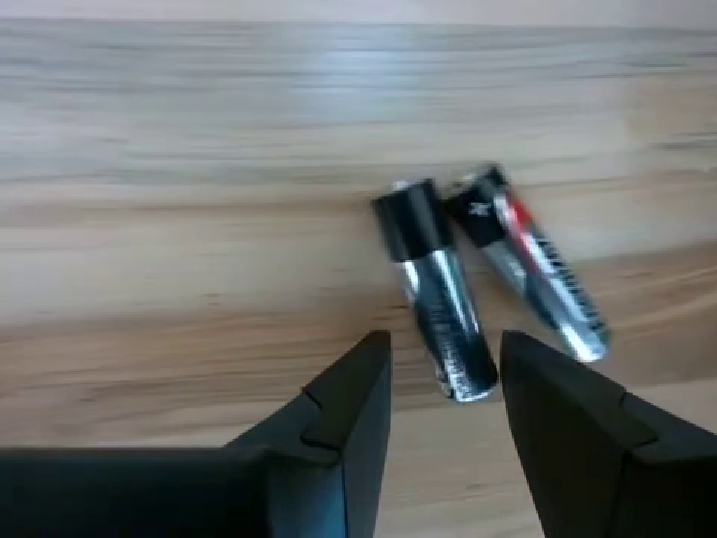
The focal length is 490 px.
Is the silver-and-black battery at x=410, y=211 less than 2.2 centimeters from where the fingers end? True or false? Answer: false
